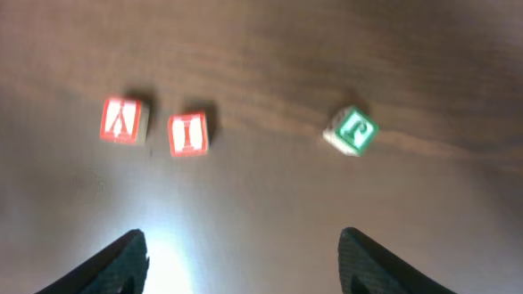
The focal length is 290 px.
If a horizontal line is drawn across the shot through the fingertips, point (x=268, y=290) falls below it.
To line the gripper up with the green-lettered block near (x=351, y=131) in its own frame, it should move 97 mm right and 22 mm down.
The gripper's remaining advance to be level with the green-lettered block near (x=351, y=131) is 162 mm.
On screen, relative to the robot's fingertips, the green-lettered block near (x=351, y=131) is higher.
